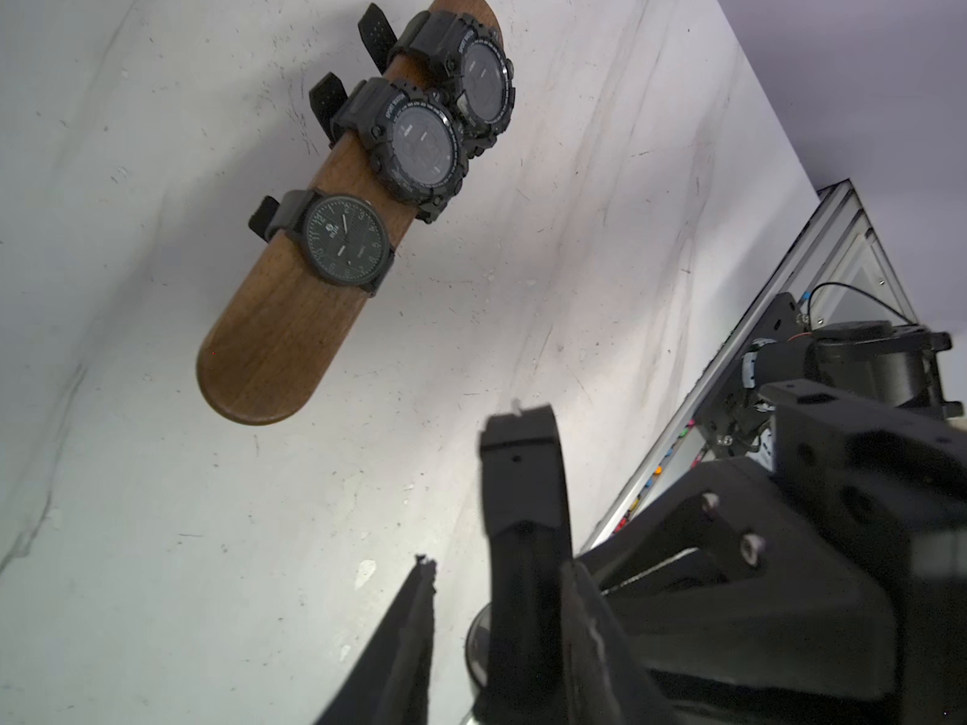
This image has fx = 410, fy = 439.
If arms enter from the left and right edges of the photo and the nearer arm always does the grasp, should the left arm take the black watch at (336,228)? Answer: yes
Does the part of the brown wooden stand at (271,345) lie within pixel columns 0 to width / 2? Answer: yes
